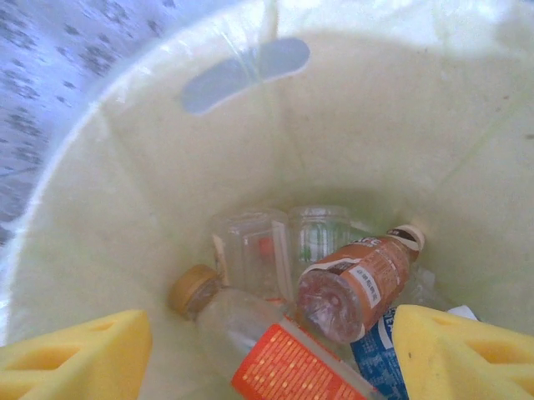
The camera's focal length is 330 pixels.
Input: Is the orange label @ (280, 368) beyond a 0.08 m straight-line reach from the fingertips of the gripper?
Output: Yep
Input: Which direction, right or left, gets the orange label @ (280, 368) over to the white bin @ (403, 122)?
Output: Right
Input: As seen in this image, should the gripper go up or down to move away from the white bin @ (403, 122)?
Output: Down
